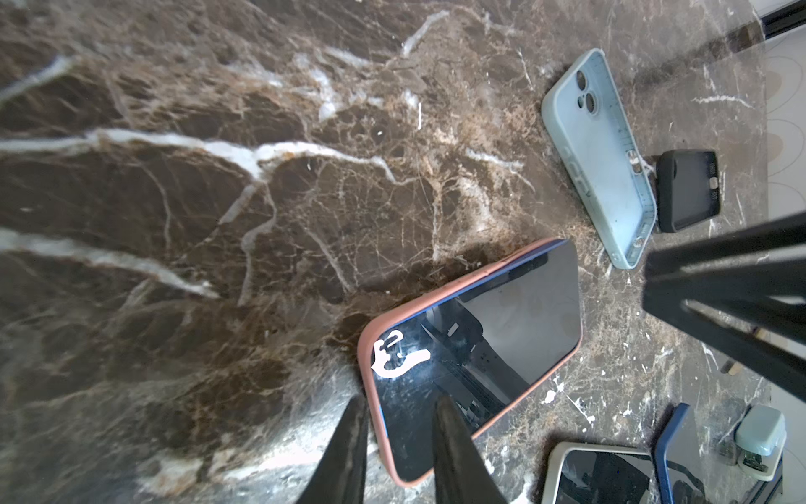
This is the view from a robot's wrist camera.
> Would you be wrong to say the small black case at x=686, y=170 is in neither the centre nor the right of the picture?
Yes.
> To slide the light blue case at x=592, y=137 to the horizontal centre of the photo, which way should it move, right or left?
Left.
